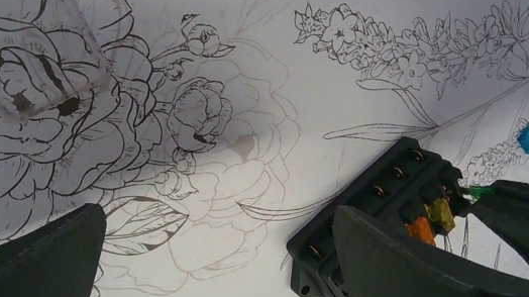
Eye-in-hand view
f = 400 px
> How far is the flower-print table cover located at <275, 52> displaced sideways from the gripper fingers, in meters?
right: 0.030 meters
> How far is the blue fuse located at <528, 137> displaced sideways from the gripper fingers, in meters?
right: 0.215 meters
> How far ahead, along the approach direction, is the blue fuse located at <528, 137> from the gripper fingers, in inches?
4.1 inches
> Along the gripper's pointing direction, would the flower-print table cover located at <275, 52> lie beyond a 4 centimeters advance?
yes
